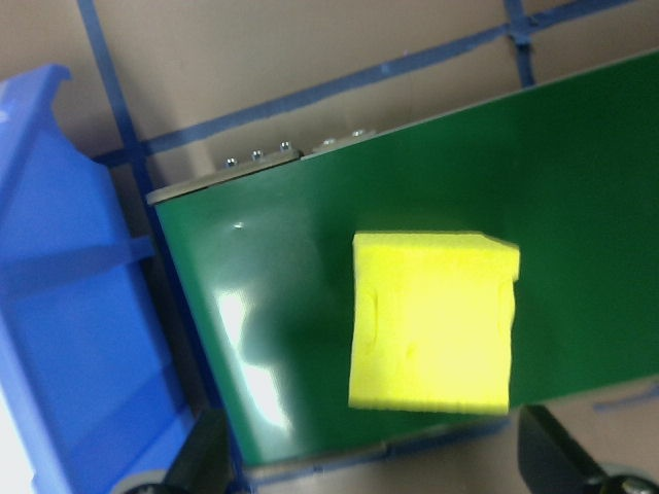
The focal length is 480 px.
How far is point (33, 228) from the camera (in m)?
0.21
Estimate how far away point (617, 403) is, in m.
0.30
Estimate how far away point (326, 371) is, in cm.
23.6
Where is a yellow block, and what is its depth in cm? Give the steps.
Position in the image: (436, 297)
Endpoints: (355, 319), (511, 324)
Apparent span = sqrt((511 - 355)^2 + (324 - 319)^2) = 156 px
Real span ≈ 6.4 cm
Distance from the camera = focal length * real span / apparent span = 480 * 6.4 / 156 = 19.7 cm
